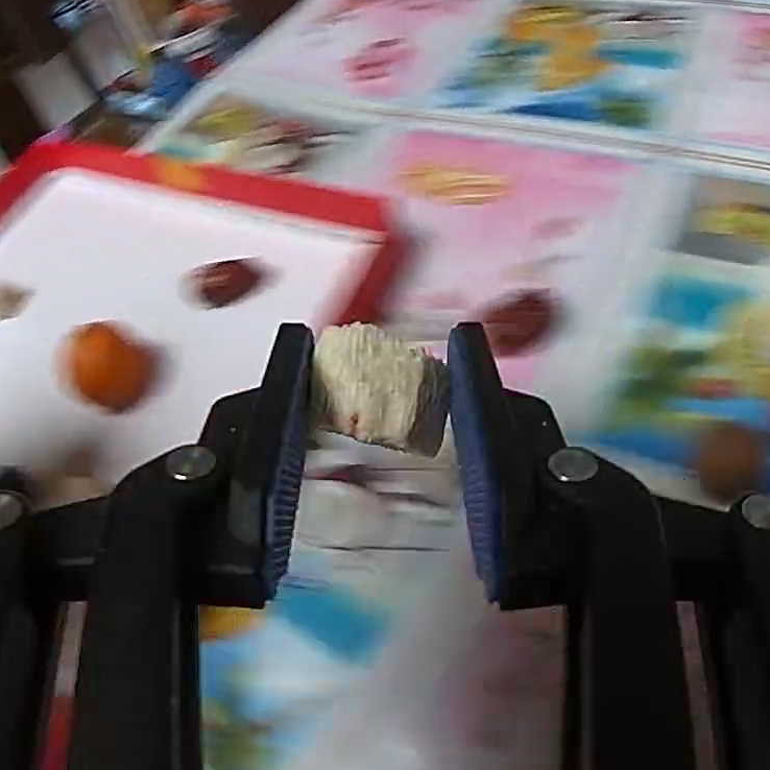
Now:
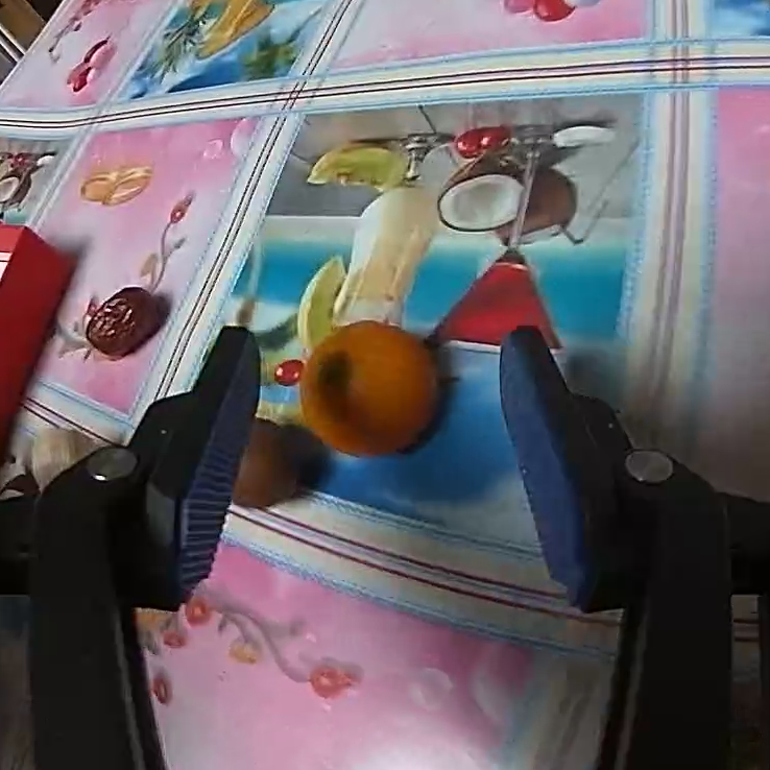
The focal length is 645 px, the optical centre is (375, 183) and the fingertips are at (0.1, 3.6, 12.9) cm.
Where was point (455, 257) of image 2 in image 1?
out of view
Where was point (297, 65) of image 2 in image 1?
[659, 124]
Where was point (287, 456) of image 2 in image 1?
[725, 456]
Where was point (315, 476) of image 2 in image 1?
[755, 477]
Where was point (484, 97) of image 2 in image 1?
out of view
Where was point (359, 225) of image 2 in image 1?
[759, 275]
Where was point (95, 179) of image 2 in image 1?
[419, 174]
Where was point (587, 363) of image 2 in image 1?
out of view
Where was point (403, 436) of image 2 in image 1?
out of view
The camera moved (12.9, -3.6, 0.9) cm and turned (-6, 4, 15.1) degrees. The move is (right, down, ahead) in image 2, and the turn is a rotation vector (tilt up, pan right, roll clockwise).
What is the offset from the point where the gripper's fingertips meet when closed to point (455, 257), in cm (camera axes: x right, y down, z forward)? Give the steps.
Same point in image 1: out of view, so can't triangulate
Depth ~ 17.4 cm
Right of the camera = (x - centre x) * depth / focal length = (455 - 375) * 17.4 / 645 = 2.2 cm
Down from the camera = (y - centre y) * depth / focal length = (257 - 183) * 17.4 / 645 = 2.0 cm
From the fingertips = (right, down, depth) - fingertips = (2.2, 2.0, 17.4) - (0.1, 3.6, 12.9) = (2.1, -1.6, 4.5) cm
Would the fingertips close on that exact spot? no
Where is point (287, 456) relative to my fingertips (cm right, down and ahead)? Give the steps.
Same point in image 1: (725, 456)
Lens distortion: too large to triangulate
Depth ~ 14.7 cm
Right of the camera ~ -2.2 cm
Down from the camera ~ 6.7 cm
From the fingertips = (right, down, depth) - fingertips = (-2.2, 6.7, 14.7) - (0.1, 3.6, 12.9) = (-2.3, 3.1, 1.8) cm
Would the fingertips close on that exact spot? no
